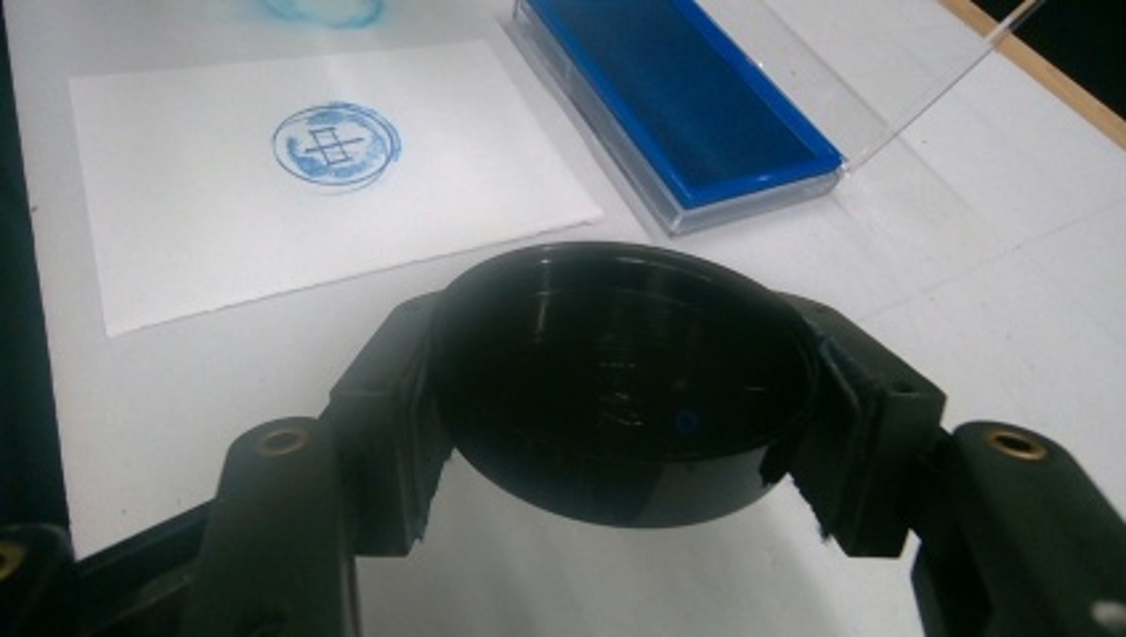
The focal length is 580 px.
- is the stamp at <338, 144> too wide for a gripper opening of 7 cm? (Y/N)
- N.
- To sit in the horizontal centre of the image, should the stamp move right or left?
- Right.
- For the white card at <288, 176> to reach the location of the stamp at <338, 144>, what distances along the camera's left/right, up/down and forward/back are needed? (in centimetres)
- 1.2 cm to the right, 1.4 cm up, 1.2 cm forward.
